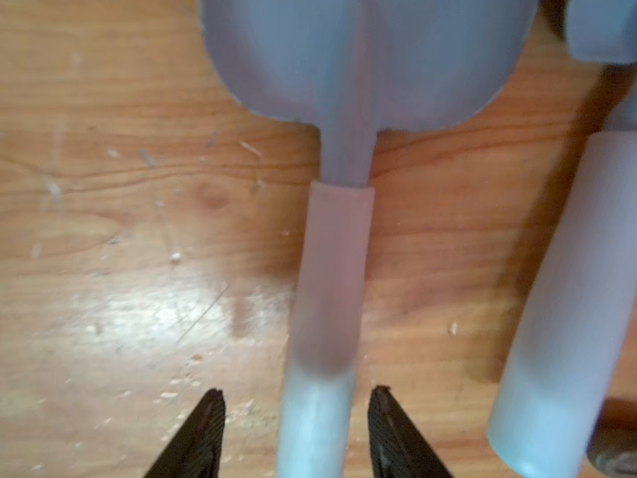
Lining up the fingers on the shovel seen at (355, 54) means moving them 1.4 centimetres right and 9.2 centimetres up.
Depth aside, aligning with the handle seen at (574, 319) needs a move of 8.2 centimetres right and 2.7 centimetres up.
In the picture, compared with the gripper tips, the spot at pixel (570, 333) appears higher.
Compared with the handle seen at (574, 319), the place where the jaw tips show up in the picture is lower.
